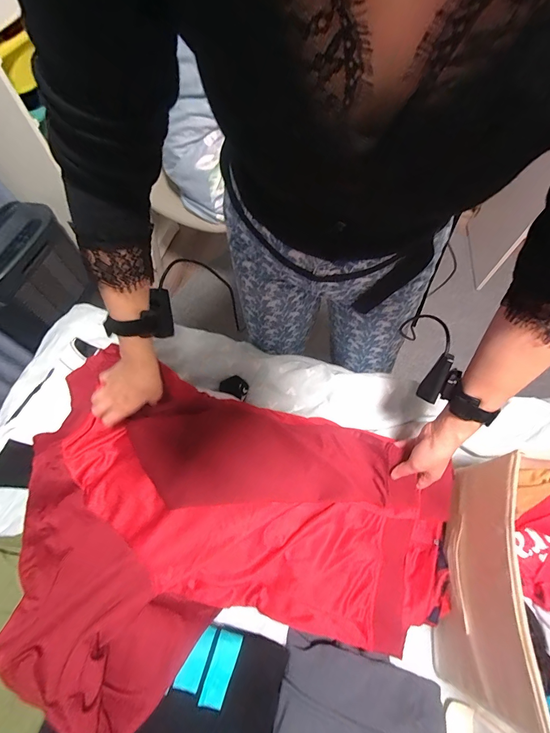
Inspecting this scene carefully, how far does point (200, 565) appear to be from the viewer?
20.36 inches

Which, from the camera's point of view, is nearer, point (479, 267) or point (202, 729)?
point (202, 729)

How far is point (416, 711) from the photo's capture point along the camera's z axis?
1.557 feet

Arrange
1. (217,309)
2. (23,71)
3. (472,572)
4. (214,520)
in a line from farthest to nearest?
(217,309) → (23,71) → (214,520) → (472,572)

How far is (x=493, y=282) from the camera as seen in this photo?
4.907 feet

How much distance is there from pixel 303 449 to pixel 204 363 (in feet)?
0.931

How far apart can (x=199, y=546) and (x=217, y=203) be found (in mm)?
950

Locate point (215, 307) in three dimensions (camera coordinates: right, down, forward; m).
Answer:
(-0.253, -0.255, 1.460)

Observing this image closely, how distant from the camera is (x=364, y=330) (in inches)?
24.77

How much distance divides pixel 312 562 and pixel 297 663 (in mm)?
146

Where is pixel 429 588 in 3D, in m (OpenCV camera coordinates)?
(0.237, 0.338, 0.491)

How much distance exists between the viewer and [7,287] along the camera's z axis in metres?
0.978

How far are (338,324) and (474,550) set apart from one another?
1.438 ft

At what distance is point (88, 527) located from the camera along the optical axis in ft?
1.889

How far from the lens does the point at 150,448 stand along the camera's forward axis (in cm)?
54.6

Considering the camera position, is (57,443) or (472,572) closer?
(472,572)

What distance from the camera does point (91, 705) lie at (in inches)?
16.59

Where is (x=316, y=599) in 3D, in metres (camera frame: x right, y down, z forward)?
(0.065, 0.361, 0.506)

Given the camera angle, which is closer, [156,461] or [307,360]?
[156,461]

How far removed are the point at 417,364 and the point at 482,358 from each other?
111.5 cm

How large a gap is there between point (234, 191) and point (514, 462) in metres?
0.522

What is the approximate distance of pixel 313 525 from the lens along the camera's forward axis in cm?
53.5

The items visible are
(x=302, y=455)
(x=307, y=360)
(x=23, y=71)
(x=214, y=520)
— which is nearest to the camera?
(x=214, y=520)
